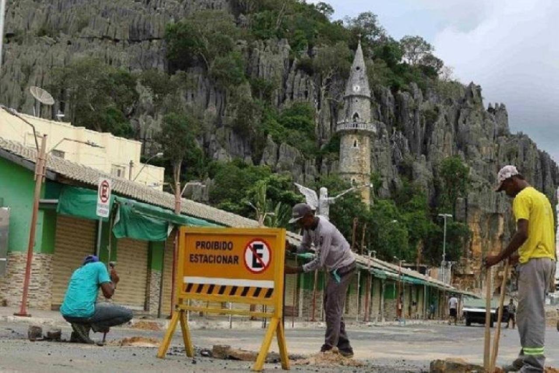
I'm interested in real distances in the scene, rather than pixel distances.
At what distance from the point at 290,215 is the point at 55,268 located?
4718 cm

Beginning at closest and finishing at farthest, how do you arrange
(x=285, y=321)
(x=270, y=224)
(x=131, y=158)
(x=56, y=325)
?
(x=56, y=325), (x=285, y=321), (x=270, y=224), (x=131, y=158)

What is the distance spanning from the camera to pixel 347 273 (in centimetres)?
955

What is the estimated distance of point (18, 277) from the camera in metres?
21.0

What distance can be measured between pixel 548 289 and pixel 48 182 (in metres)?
15.8

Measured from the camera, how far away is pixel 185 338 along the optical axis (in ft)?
29.2

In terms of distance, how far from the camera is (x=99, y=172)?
28.7 meters

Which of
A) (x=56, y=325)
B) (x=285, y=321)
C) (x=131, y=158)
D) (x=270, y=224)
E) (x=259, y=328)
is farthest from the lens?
(x=131, y=158)

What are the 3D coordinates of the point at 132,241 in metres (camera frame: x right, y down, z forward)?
(-4.18, 1.57, 24.84)

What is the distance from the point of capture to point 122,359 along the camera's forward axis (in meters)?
8.25

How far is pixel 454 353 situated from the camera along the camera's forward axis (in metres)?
13.2

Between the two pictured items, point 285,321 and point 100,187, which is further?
point 285,321

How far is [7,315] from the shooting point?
16516 millimetres

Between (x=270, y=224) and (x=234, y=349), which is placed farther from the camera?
(x=270, y=224)

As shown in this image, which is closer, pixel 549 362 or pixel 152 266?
pixel 549 362

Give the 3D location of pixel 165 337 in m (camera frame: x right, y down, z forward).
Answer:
(-1.12, 1.48, 8.57)

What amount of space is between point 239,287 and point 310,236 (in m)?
1.51

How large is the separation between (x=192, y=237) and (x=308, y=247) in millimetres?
1422

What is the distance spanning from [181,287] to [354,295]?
135ft

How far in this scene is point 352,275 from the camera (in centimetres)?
958

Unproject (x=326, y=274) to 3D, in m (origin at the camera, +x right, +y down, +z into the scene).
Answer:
(0.52, 0.97, 9.65)

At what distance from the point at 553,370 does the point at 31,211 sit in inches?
617

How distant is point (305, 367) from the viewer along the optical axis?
8547 millimetres
